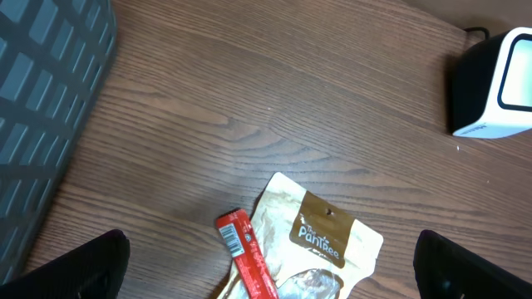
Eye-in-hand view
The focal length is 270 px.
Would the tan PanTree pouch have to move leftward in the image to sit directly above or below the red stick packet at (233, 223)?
Yes.
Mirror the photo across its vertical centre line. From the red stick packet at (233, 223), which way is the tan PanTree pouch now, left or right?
Left.
